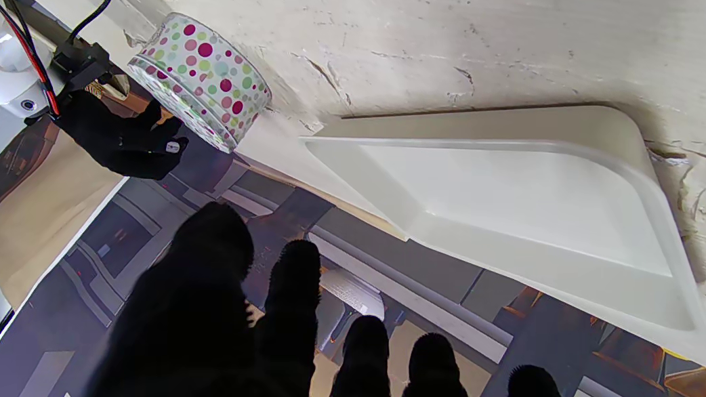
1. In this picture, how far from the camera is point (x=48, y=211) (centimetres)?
242.9
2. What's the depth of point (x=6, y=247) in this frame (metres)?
2.413
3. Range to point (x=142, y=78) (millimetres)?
382
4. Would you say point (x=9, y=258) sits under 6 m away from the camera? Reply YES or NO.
YES
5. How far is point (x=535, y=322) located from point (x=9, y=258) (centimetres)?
312.3
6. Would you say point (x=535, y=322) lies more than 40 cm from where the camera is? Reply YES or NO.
YES
